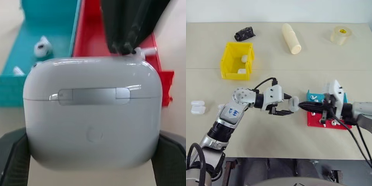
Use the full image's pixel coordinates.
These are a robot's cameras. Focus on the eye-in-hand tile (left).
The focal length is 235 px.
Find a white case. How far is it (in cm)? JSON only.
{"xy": [93, 114], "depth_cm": 8.5}
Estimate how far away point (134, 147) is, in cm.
8.7
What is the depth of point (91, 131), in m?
0.086
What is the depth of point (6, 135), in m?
0.089
